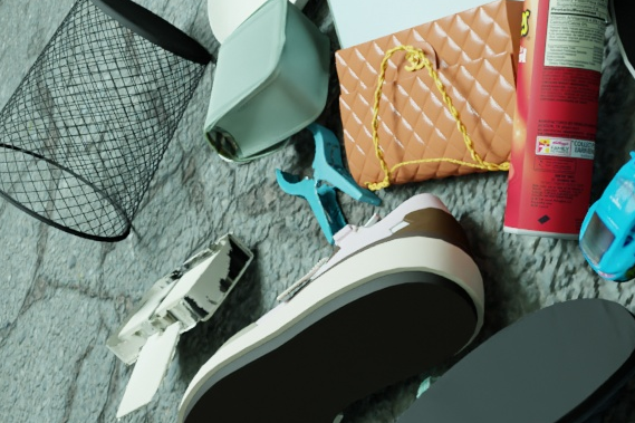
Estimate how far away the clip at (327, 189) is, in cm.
83.7
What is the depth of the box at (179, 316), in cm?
89.3
